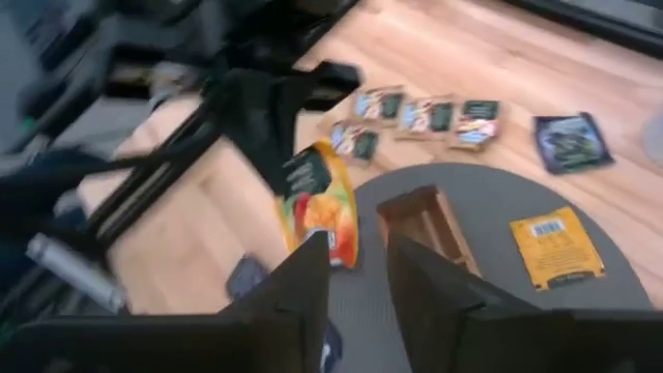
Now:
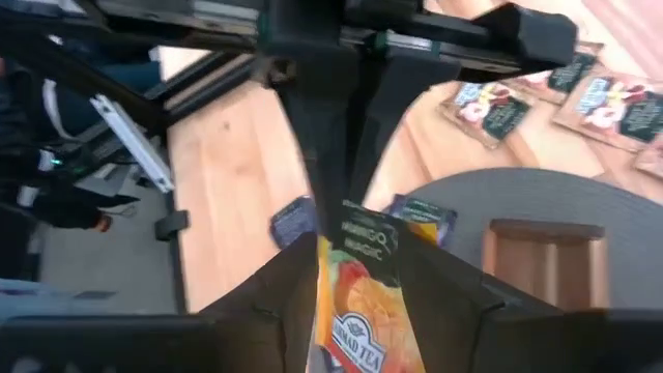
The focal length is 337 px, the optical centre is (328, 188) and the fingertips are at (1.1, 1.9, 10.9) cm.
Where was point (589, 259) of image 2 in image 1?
[441, 208]
